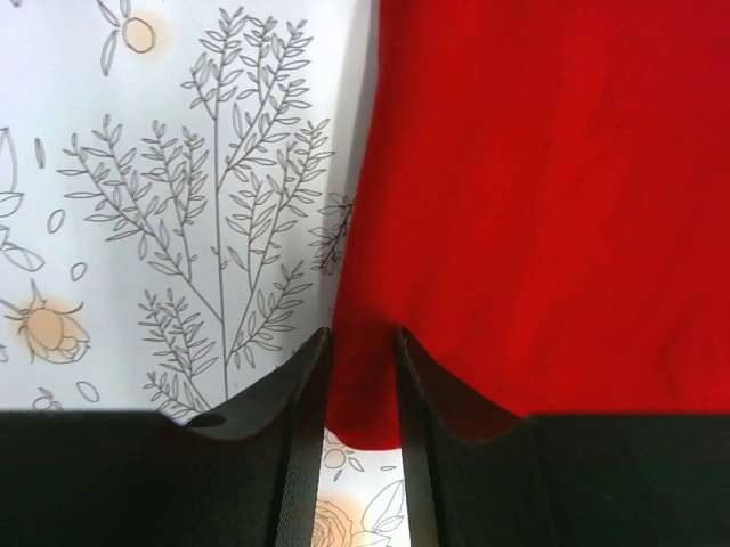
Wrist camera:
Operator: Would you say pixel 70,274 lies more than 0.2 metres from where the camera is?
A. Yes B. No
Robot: B. No
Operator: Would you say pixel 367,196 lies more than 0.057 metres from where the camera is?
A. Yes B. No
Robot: A. Yes
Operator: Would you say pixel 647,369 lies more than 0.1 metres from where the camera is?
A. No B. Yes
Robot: B. Yes
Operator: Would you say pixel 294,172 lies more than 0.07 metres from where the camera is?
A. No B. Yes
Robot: B. Yes
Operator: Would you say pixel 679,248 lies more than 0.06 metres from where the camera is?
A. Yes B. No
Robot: A. Yes
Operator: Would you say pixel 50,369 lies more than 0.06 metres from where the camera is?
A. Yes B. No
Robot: A. Yes
